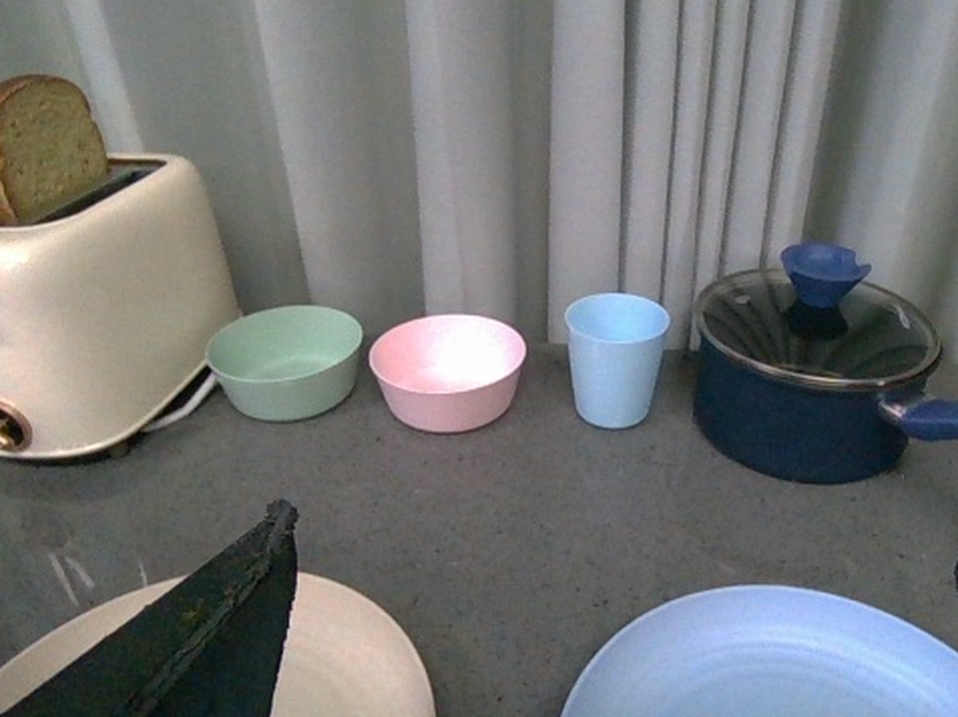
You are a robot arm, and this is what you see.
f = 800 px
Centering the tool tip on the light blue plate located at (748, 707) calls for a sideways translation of 8.6 centimetres to the right.
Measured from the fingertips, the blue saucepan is 44.7 centimetres away.
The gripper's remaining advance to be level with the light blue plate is 17.6 centimetres.
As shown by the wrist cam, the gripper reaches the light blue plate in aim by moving down.
